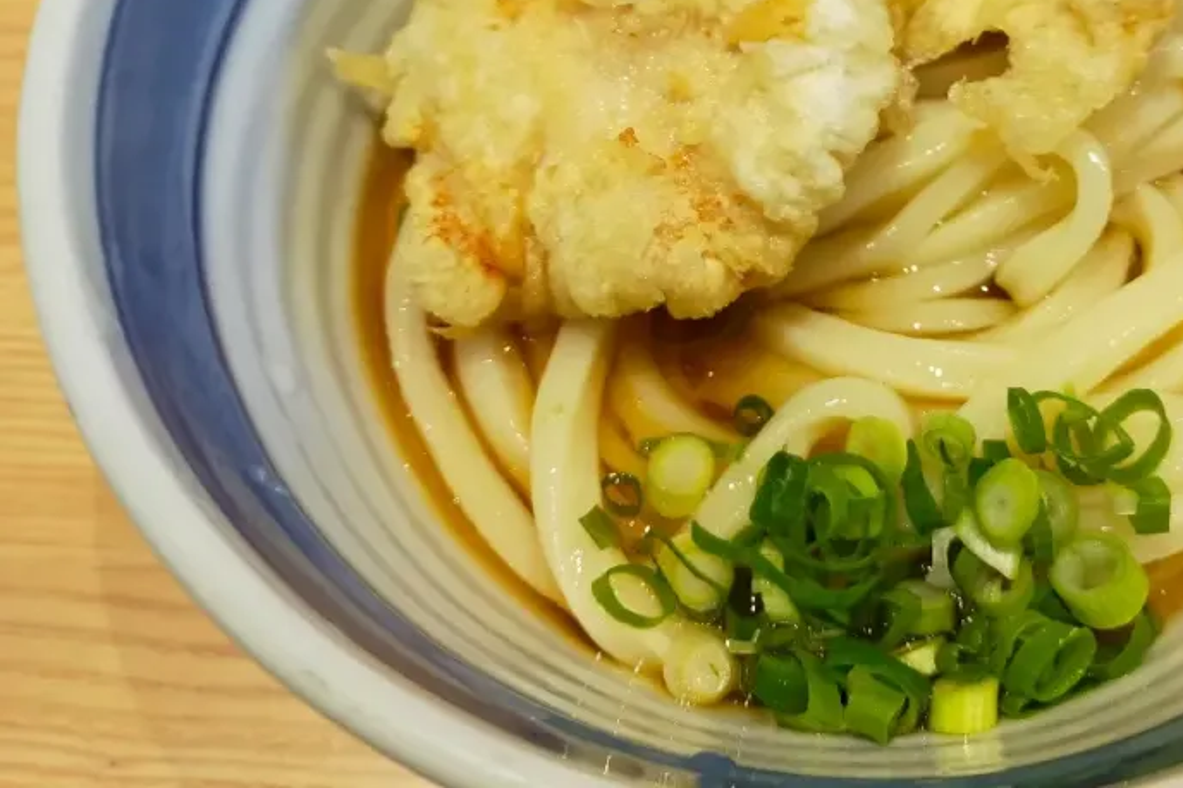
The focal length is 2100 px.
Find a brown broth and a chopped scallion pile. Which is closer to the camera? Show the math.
Brown broth: pixel (731, 365), depth ≈ 27.0 cm
Chopped scallion pile: pixel (907, 565), depth ≈ 24.3 cm
Compare the depths: 24.3 < 27.0
Closer to the camera: chopped scallion pile
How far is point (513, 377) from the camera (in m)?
0.27
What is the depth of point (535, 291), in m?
0.25
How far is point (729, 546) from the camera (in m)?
0.24
